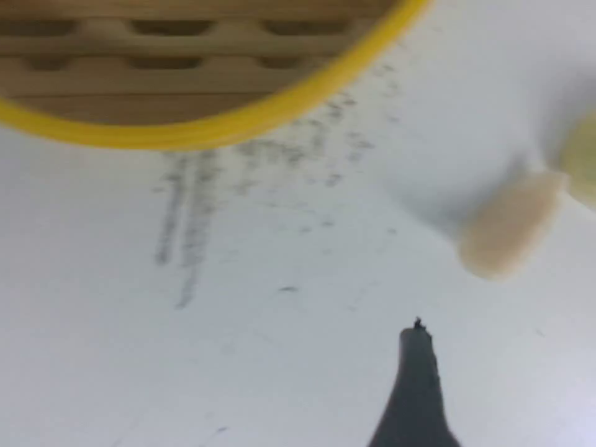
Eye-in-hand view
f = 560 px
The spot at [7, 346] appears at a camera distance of 10 inches.
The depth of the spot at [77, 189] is 10 inches.
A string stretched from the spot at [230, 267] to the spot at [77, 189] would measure 3 inches.
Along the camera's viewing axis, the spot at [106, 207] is 10 inches out.
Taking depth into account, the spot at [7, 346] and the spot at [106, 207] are 3 inches apart.
